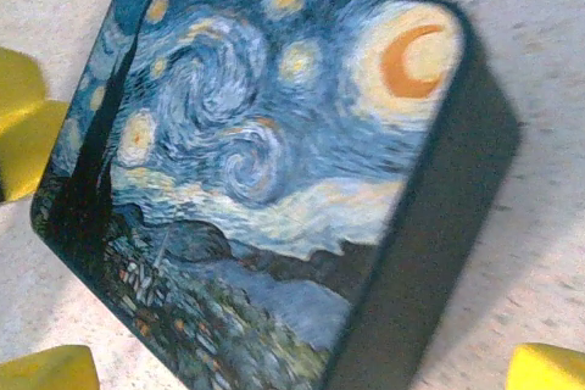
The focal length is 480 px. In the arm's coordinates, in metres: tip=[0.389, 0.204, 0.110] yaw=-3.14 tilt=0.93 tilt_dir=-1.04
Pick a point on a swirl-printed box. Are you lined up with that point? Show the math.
Swirl-printed box: pixel (279, 162)
Going straight down, the gripper lands at: (454, 354)
Error right in the picture ≈ -0.022 m
Error up in the picture ≈ 0.055 m
Picture right, in the arm's axes = (cos(yaw), sin(yaw)) = (cos(-3.14), sin(-3.14)) = (-1.000, -0.002)
Picture up, in the arm's axes = (-sin(yaw), cos(yaw)) = (0.002, -1.000)
Move = error right × picture right + error up × picture up = -0.022 × (-1.000, -0.002) + 0.055 × (0.002, -1.000) = (0.022, -0.055) m
Target = tip + move = (0.389, 0.204) + (0.022, -0.055) = (0.411, 0.149) m
Length of the move = √(0.022² + (-0.055)²) = 0.059 m
Lined up (within 0.02 m)? 0.059 ≥ 0.02, so no
